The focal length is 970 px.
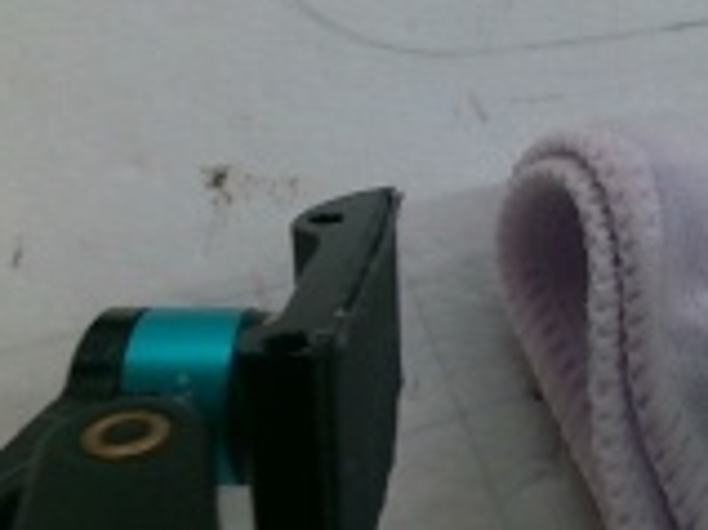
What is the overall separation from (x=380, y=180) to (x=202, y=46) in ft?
0.111

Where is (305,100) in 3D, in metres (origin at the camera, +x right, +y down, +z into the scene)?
(-0.007, -0.025, 0.147)

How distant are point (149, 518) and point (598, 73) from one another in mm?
120

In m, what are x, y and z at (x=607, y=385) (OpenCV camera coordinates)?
(0.025, 0.012, 0.094)

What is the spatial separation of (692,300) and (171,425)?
0.077m

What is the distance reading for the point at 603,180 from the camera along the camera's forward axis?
96 millimetres

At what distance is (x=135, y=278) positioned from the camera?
0.128m

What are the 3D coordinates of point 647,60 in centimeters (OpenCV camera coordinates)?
(5.2, -3.6, 16.3)

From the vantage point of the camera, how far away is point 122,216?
0.132 metres

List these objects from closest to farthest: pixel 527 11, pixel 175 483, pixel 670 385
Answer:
pixel 175 483, pixel 670 385, pixel 527 11

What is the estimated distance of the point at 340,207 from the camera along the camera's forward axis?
100 mm

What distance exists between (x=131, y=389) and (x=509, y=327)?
65 millimetres

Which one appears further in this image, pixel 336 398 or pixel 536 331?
pixel 536 331

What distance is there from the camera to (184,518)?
6.3 cm

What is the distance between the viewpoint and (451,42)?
15.8 centimetres

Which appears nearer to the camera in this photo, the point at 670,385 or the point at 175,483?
the point at 175,483

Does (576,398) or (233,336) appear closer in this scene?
(233,336)

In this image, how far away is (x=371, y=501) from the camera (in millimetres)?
86

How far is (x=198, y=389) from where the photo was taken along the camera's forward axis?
3.15 inches

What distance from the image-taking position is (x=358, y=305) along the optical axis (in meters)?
0.081

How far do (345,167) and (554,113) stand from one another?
0.122 feet

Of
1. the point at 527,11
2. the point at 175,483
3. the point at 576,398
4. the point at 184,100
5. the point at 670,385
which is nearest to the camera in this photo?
the point at 175,483
